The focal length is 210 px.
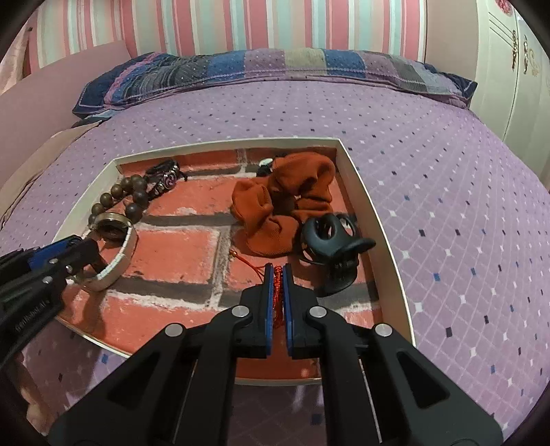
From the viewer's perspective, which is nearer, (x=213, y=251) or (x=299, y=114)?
(x=213, y=251)

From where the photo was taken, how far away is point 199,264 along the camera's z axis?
16.4 cm

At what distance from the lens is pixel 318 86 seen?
0.611 metres

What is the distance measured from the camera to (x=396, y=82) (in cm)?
65.4

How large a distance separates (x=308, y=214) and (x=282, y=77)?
76.3 cm

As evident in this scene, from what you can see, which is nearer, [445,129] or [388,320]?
[388,320]

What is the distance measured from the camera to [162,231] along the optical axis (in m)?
0.190

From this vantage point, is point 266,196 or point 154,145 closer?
point 266,196

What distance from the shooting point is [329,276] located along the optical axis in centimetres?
13.4

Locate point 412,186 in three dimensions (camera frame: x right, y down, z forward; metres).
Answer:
(0.172, -0.040, 0.223)

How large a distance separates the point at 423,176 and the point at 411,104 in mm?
475

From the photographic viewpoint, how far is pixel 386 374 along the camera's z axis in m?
0.042

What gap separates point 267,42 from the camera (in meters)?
1.057

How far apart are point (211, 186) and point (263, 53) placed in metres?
0.789

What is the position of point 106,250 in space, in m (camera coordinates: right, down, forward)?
(-0.180, 0.035, 0.173)

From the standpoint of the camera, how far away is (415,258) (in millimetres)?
156

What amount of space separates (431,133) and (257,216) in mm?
448
